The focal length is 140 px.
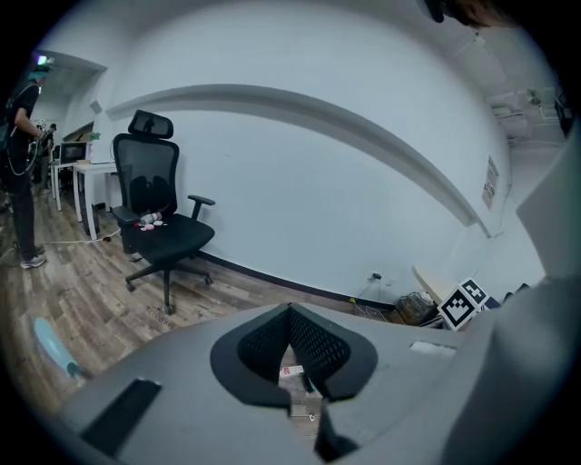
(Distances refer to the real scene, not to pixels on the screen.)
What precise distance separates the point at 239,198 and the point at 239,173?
0.190 meters

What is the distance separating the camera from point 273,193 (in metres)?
1.002

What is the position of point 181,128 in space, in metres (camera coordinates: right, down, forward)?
(-0.945, -0.920, 0.830)

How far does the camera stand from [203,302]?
0.843m

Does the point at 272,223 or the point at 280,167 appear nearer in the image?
the point at 280,167

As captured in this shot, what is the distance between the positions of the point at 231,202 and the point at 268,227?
0.361 metres

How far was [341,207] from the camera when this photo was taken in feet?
3.275

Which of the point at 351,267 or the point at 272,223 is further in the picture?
the point at 351,267

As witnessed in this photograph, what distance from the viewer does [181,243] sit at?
692mm

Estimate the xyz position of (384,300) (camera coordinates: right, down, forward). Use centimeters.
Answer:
(109.7, 76.9, 131.8)

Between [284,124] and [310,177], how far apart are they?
424 mm

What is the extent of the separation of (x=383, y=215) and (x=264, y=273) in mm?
1165

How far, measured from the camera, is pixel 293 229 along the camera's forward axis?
1.091 meters

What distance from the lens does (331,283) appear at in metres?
1.261

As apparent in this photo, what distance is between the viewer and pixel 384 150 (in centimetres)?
81.6

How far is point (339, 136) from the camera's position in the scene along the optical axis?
820 mm
